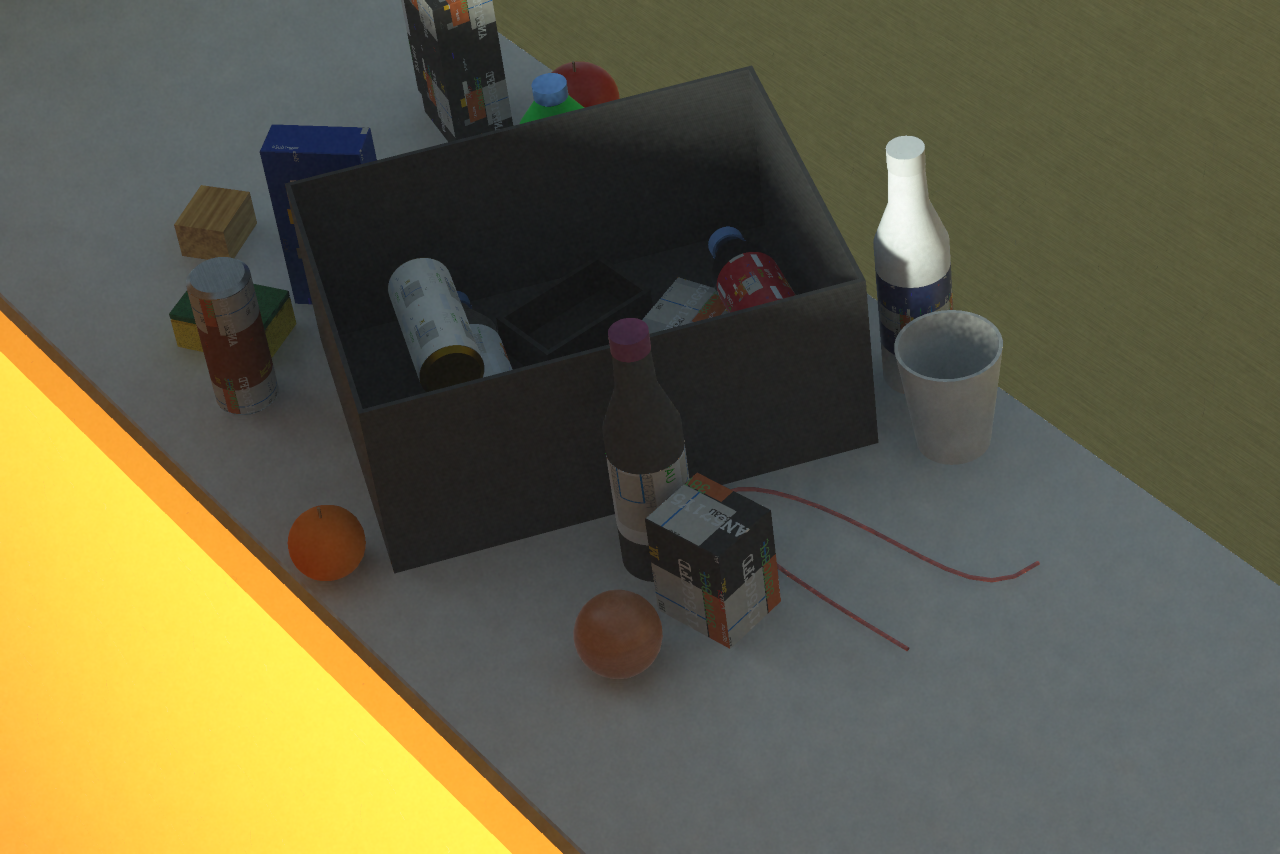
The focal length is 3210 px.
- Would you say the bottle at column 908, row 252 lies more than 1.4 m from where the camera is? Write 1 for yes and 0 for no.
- 1
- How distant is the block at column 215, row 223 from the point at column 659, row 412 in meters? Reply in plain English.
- I get 0.60 m.
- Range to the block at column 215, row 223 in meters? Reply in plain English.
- Maybe 2.82 m.
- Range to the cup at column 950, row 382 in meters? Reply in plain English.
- Somewhere near 2.47 m.
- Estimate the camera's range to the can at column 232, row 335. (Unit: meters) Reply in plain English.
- Approximately 2.61 m.
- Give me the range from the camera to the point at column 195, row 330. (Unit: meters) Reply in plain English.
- Roughly 2.73 m.
